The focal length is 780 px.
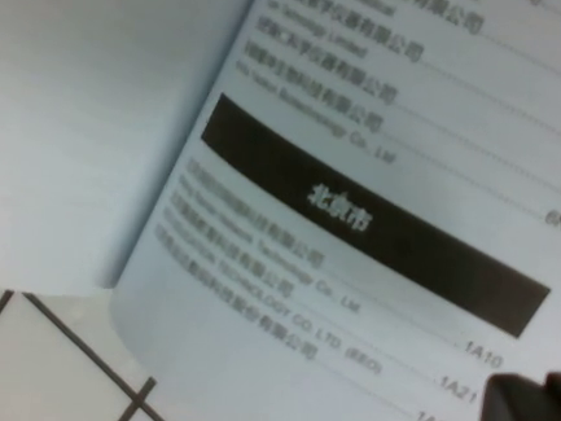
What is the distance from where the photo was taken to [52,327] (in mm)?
213

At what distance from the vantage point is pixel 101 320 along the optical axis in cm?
20.8

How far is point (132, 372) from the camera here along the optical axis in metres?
0.205

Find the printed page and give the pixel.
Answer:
(356,154)

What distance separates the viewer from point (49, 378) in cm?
21.4

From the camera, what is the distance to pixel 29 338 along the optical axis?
0.215m

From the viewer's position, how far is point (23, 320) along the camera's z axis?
216mm

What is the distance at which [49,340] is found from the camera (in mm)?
214

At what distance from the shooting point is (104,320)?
8.14 inches
